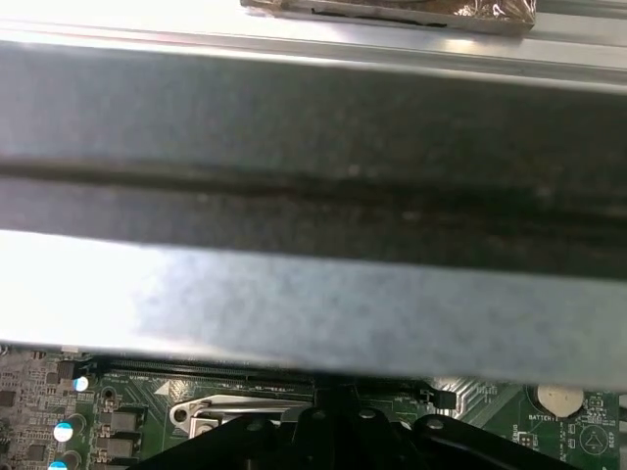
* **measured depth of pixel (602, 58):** 21.1cm.
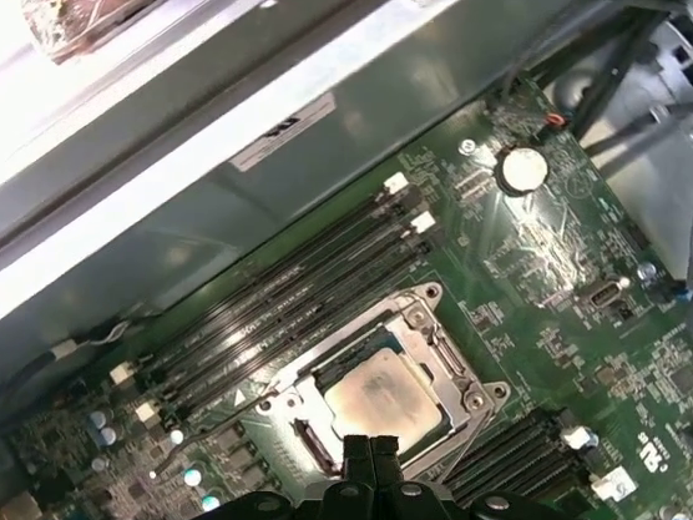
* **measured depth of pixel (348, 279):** 23.0cm.
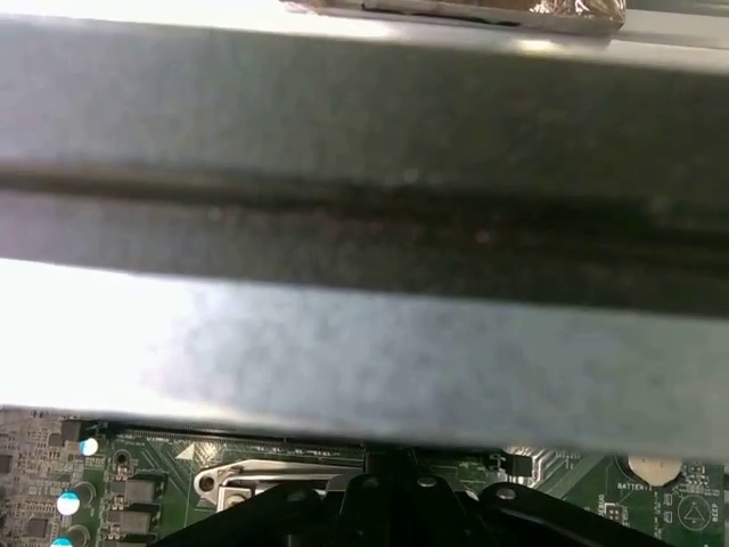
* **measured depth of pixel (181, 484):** 16.1cm.
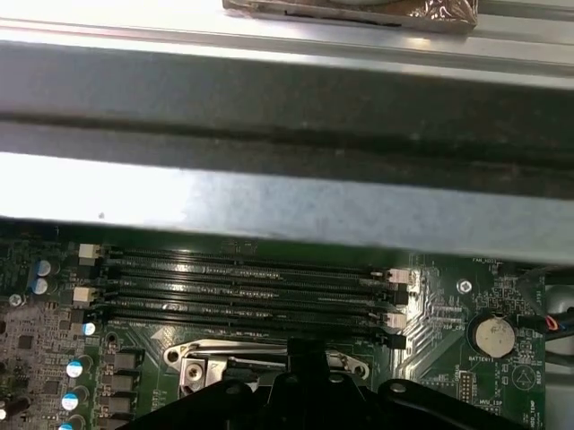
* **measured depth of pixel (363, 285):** 18.0cm.
